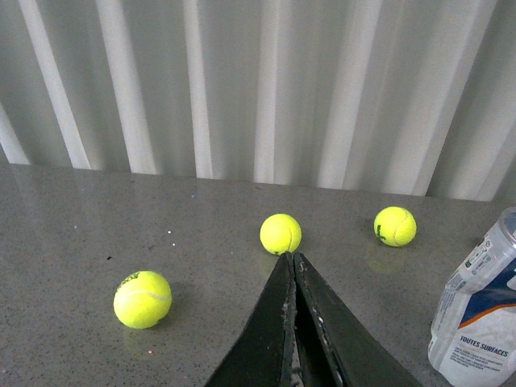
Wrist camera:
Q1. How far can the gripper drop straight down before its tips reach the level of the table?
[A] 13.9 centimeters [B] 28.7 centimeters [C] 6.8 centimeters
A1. B

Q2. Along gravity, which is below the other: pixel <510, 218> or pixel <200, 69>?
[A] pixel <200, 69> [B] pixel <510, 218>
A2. B

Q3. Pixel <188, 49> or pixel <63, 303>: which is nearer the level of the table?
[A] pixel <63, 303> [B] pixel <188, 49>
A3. A

